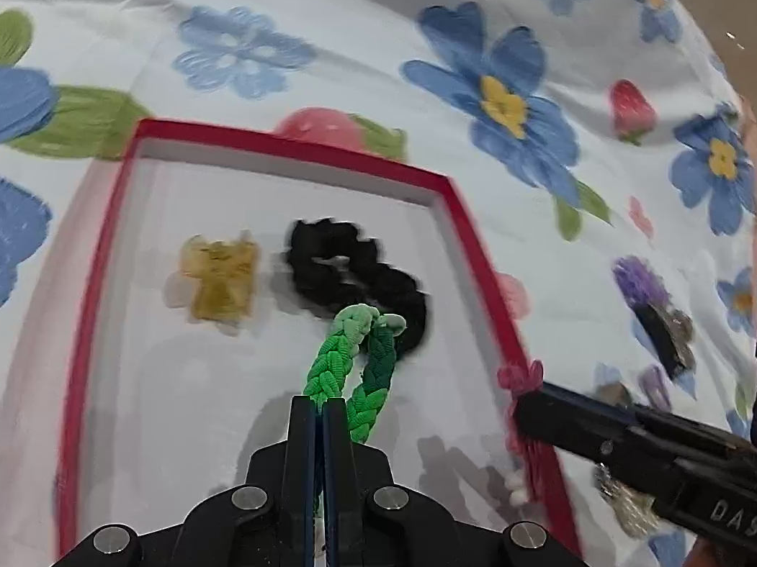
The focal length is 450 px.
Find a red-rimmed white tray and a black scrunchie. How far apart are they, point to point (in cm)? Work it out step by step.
Red-rimmed white tray: at (169, 407), depth ~ 17.2 cm
Black scrunchie: at (317, 280), depth ~ 21.7 cm
Difference across the image ~ 8.1 cm
Depth difference = 21.7 - 17.2 = 4.5 cm
Straight-line distance = sqrt(difference across the image**2 + depth difference**2) = sqrt(8.1**2 + 4.5**2) = 9.3 cm
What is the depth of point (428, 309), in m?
0.238
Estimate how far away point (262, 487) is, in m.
0.081
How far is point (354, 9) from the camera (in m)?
0.381
